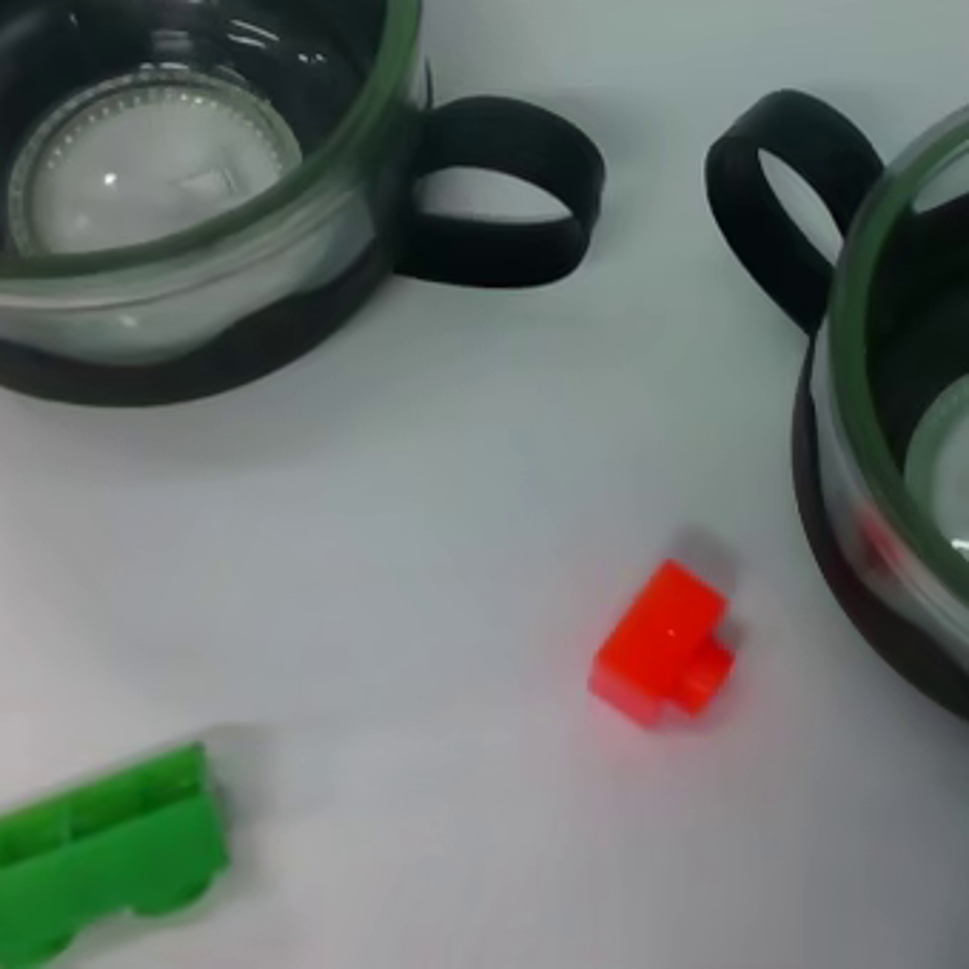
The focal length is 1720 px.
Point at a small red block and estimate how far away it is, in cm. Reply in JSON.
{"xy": [665, 639], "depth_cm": 20.7}
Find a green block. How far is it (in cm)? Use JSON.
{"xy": [78, 856], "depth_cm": 19.1}
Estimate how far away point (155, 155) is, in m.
0.24
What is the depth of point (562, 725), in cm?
21.2
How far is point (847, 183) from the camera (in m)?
0.22
